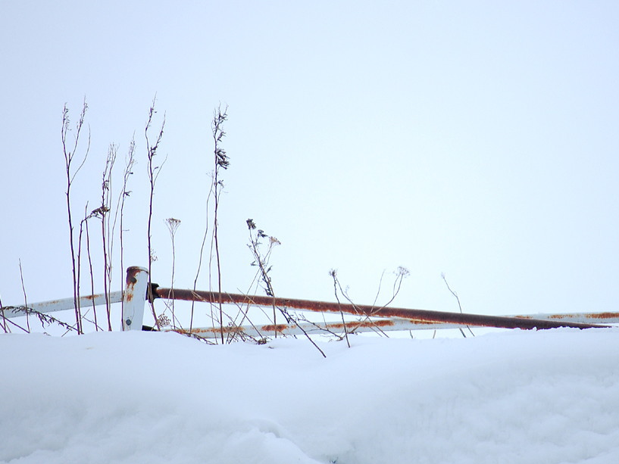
Tell me the distance between the white fence post at (135, 297) and the rusty metal pipe at (367, 310).
A) 2 ft
B) 3 ft
C) 5 ft
C)

